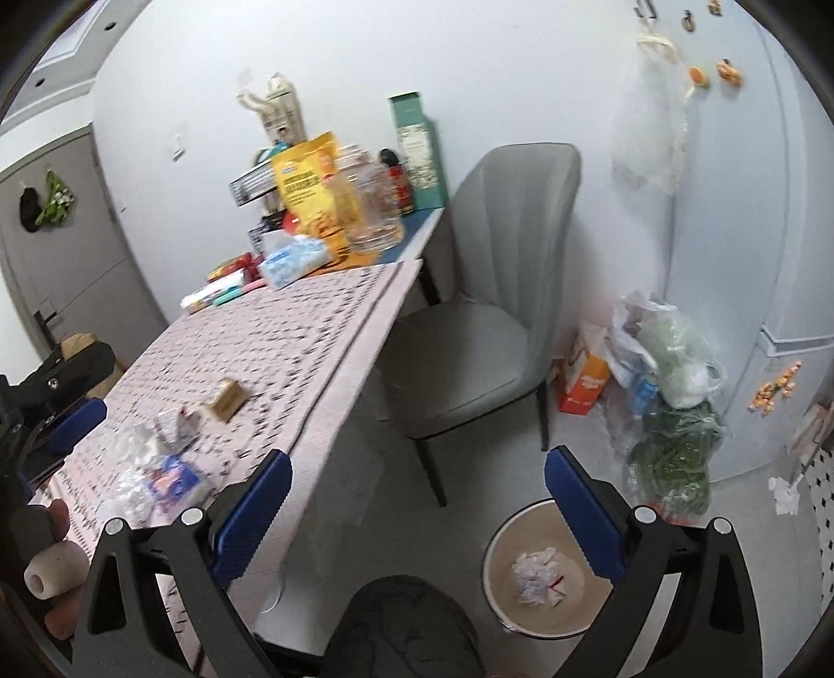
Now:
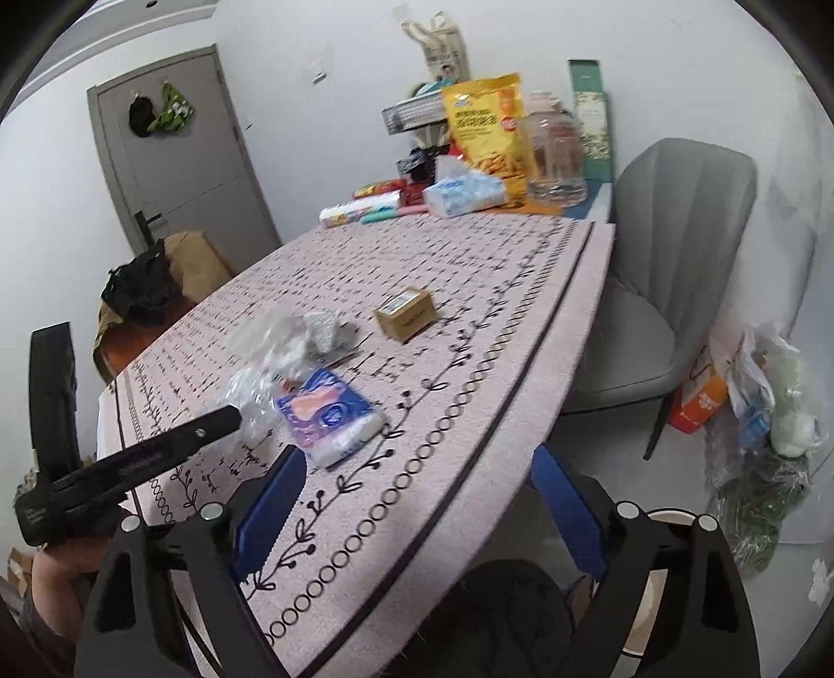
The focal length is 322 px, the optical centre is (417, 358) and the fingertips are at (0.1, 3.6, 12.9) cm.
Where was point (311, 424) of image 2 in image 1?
[167, 497]
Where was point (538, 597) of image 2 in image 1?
[410, 605]
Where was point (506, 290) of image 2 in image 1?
[303, 358]
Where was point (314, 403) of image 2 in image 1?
[167, 482]
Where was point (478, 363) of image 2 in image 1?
[270, 430]
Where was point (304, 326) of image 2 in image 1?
[156, 427]
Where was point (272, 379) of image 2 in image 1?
[143, 472]
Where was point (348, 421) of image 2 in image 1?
[188, 490]
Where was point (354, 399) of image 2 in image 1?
[189, 475]
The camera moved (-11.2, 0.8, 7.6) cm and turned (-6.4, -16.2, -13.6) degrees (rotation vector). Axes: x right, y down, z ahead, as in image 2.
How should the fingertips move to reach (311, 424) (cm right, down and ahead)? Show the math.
Same point in image 1: (167, 497)
Lens distortion: too large to triangulate
Depth by eye ≈ 19.9 cm
Right of the camera ≈ -6.9 cm
Down from the camera ≈ 4.3 cm
Offset = (right, down, depth) - fingertips = (-6.9, 4.3, 19.9) - (0.1, 3.6, 12.9) = (-7.0, 0.7, 7.0) cm
Is that point where the fingertips would close? no
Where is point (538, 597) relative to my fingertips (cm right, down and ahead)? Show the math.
Same point in image 1: (410, 605)
Lens distortion: too large to triangulate
Depth by eye ≈ 24.1 cm
Right of the camera ≈ 12.3 cm
Down from the camera ≈ 24.4 cm
Offset = (right, down, depth) - fingertips = (12.3, 24.4, 24.1) - (0.1, 3.6, 12.9) = (12.2, 20.8, 11.2) cm
Is that point where the fingertips would close? no
